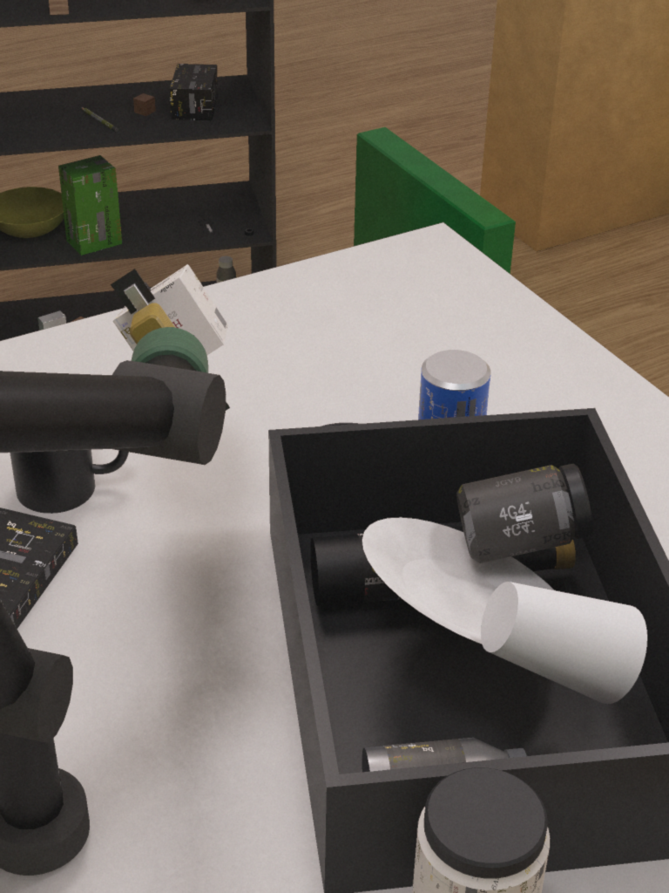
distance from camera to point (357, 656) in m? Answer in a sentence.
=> The distance between the lens and point (357, 656) is 1.184 m.
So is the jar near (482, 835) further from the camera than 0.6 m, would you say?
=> yes
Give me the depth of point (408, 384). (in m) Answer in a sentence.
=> Point (408, 384) is at a depth of 1.512 m.
